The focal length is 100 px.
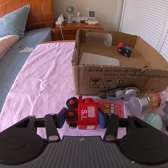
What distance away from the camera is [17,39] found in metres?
0.612

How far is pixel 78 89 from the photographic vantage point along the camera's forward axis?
0.592ft

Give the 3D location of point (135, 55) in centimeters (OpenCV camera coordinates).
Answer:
(18.8, -10.4, 30.7)

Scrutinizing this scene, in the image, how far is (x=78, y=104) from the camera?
135 mm

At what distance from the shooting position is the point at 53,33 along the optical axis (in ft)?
2.534

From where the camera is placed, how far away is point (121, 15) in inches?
37.42

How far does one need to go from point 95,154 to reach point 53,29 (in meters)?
0.916

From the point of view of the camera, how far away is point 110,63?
0.624 feet

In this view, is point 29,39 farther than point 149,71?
Yes

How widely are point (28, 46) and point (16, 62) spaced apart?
7.03 inches

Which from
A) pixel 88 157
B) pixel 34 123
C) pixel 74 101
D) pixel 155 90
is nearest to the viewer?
pixel 88 157

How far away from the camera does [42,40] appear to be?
2.017 ft

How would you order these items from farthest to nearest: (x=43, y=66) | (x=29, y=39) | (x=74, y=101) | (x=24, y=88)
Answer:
(x=29, y=39) → (x=43, y=66) → (x=24, y=88) → (x=74, y=101)

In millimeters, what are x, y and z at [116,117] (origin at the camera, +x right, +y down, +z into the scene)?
(32, 33, 88)

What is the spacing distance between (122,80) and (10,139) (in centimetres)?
17.9

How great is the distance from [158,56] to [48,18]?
102.0 cm

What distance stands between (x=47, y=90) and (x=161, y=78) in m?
0.260

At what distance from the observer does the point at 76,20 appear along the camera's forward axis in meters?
0.891

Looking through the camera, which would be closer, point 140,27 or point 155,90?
point 155,90

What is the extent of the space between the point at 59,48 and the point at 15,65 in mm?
279

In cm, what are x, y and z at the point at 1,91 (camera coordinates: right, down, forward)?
(-34.1, 2.8, 28.7)

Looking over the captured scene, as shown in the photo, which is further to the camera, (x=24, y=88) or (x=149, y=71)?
(x=24, y=88)

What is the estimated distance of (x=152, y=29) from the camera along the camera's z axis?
0.524 metres
